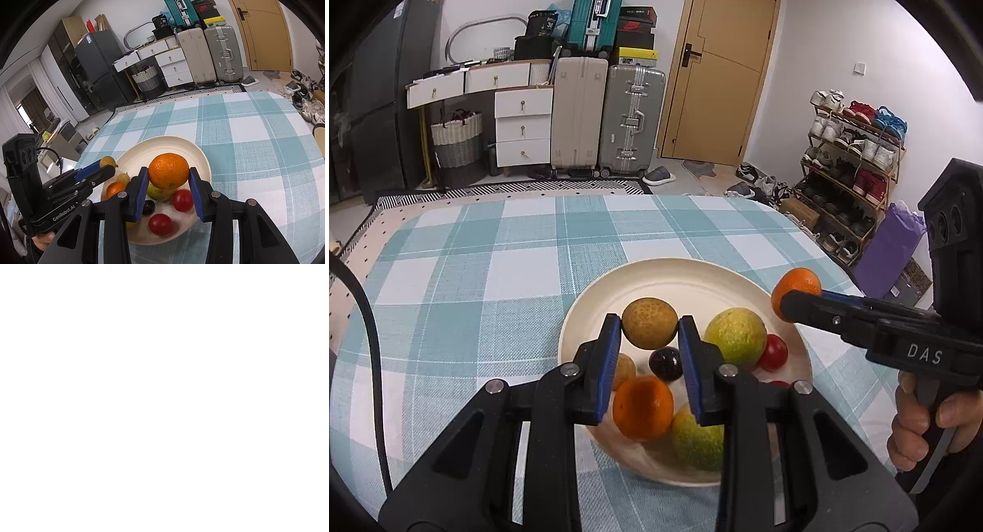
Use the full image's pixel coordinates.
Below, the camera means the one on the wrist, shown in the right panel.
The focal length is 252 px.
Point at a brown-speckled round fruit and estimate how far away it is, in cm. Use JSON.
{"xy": [650, 324], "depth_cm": 11.6}
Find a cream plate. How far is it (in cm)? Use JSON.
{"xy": [591, 311], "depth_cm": 19.1}
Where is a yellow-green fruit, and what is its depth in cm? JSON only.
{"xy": [734, 335], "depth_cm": 15.8}
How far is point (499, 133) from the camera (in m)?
1.153
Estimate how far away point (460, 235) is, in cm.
25.4
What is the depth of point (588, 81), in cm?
113.3
